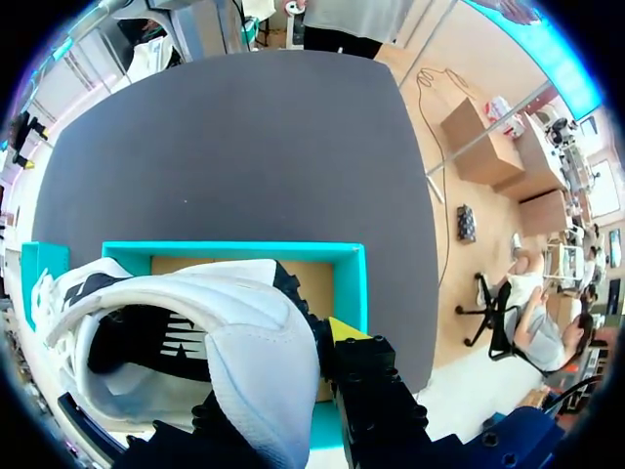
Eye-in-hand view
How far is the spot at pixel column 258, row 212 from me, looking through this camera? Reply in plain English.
Depth: 36.2 cm.
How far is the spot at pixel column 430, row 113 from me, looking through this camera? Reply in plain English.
Depth: 143.0 cm.
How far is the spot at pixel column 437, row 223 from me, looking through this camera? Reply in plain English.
Depth: 124.5 cm.
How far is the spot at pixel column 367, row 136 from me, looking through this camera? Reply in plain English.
Depth: 41.6 cm.
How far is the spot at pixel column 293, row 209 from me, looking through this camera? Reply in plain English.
Depth: 37.0 cm.
